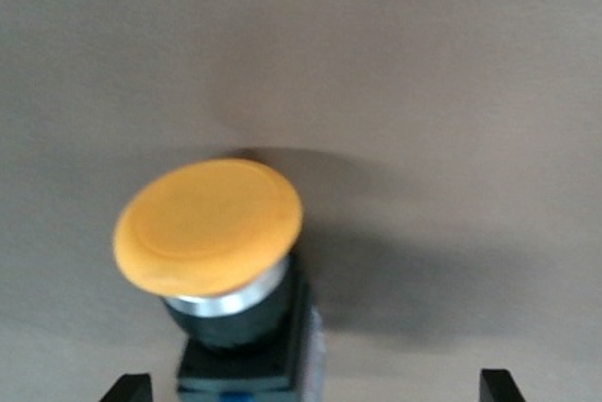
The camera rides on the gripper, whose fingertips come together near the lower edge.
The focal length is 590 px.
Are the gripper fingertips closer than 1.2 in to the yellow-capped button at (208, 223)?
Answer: No.
